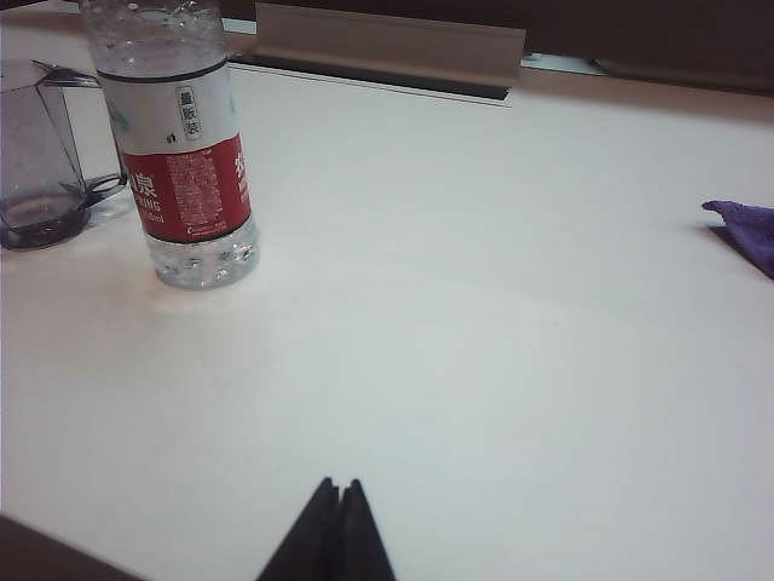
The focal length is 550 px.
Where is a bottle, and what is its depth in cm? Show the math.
Pixel: (160, 53)
Edges: (120, 150), (236, 123)
Apparent size = √((236 − 120)² + (150 − 123)²) = 119 px
True size ≈ 6.0 cm
Depth = focal length × true size / apparent size = 550 × 6.0 / 119 = 27.7 cm
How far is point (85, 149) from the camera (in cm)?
49.4
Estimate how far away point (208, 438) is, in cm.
24.9
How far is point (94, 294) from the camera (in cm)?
33.0
